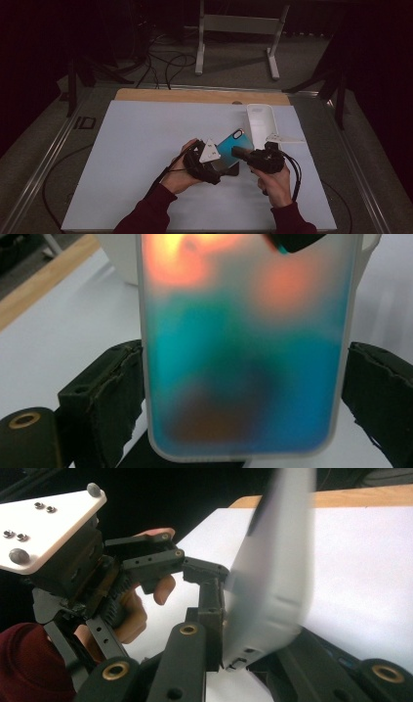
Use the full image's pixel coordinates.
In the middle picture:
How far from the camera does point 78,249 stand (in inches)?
17.97

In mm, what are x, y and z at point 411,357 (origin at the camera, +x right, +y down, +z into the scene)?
(173, 5, 211)

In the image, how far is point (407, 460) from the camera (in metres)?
0.068

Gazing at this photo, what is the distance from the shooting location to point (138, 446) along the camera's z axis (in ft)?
0.663

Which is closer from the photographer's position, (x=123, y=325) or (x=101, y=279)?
(x=123, y=325)

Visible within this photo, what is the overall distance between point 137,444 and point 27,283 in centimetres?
35.9

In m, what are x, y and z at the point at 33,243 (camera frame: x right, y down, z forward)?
(-1.177, -0.736, 1.836)

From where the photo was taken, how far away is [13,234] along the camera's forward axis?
176.2cm

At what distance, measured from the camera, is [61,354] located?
0.944 feet

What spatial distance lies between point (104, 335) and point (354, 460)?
26.0cm

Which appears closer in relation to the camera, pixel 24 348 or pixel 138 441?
pixel 138 441

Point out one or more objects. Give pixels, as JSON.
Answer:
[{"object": "phone", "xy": [243, 335]}]

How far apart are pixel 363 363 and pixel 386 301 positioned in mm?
216

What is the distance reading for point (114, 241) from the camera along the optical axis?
271 mm

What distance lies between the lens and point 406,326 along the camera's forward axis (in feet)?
0.749

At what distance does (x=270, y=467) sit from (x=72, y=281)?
340mm

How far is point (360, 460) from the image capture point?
17.6 cm

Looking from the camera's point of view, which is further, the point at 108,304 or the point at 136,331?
the point at 108,304
